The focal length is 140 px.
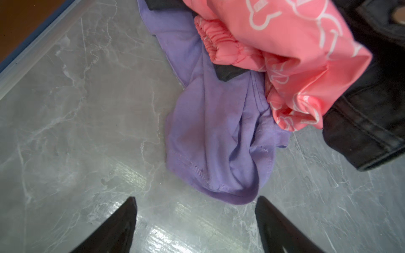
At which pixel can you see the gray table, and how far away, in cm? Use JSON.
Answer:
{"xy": [76, 131], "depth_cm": 16.8}

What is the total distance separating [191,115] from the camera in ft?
0.570

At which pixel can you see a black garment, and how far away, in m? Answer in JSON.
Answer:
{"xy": [361, 122], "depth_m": 0.125}

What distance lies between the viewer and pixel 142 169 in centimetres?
17.5

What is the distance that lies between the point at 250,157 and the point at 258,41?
0.418ft

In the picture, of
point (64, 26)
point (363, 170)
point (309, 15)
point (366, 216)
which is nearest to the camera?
point (309, 15)

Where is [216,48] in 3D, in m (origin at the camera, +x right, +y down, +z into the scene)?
(0.020, -0.081, 0.163)

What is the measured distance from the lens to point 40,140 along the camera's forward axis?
0.160 metres

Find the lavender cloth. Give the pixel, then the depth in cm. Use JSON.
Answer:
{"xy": [210, 131], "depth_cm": 16.5}

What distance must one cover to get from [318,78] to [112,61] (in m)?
0.229

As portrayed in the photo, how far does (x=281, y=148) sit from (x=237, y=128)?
0.086 metres

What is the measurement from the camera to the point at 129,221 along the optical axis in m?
0.083

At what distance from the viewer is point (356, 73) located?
101mm

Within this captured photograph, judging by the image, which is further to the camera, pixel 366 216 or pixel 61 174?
pixel 366 216

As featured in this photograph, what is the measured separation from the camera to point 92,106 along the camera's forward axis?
17.5cm

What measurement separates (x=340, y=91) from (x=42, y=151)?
0.976 ft

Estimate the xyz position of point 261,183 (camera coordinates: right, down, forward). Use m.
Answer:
(0.078, 0.070, 0.177)

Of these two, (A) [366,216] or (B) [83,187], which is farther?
(A) [366,216]

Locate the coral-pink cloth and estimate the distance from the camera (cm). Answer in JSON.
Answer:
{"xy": [296, 55], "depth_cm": 9.0}

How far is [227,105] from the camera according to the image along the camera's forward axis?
175mm

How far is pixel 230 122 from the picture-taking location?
170mm
